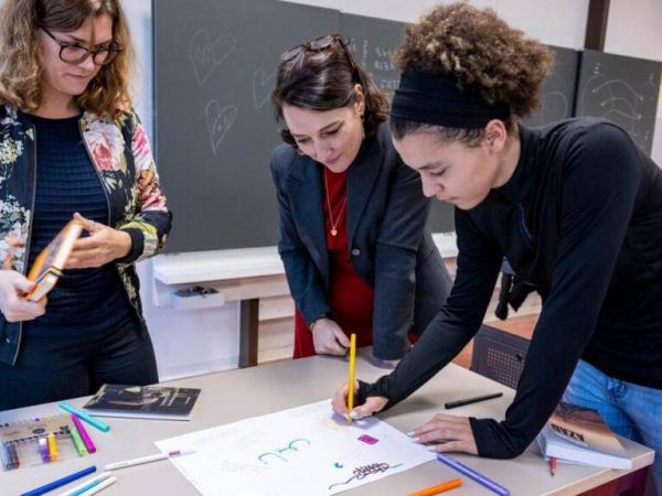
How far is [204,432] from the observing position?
1.07m

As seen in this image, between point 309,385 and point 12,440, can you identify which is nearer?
point 12,440

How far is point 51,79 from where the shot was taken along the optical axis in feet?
4.20

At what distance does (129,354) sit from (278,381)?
34 centimetres

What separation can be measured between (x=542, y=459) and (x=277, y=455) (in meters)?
0.44

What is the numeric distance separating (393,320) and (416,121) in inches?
22.9

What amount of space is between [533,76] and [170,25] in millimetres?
2001

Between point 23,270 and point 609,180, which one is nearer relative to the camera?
point 609,180

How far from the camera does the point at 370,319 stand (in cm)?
154

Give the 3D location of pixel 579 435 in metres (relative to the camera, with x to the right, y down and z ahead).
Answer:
(0.42, 0.32, 1.05)

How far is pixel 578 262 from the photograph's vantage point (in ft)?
2.93

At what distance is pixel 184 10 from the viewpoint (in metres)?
2.56

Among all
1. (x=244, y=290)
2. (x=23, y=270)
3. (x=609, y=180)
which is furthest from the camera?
(x=244, y=290)

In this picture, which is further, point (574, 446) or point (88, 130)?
point (88, 130)

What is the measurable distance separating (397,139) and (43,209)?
0.74 m

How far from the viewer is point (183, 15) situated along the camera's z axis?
8.41 ft

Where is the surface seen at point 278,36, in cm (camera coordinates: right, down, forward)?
(-24, -98, 283)

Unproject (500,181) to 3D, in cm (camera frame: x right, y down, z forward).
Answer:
(28, -11, 101)

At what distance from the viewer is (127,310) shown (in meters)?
1.36

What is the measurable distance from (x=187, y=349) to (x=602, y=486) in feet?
7.64

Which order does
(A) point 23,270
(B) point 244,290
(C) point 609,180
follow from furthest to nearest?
(B) point 244,290 > (A) point 23,270 > (C) point 609,180

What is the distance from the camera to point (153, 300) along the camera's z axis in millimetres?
2815

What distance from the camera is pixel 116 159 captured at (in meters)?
1.35
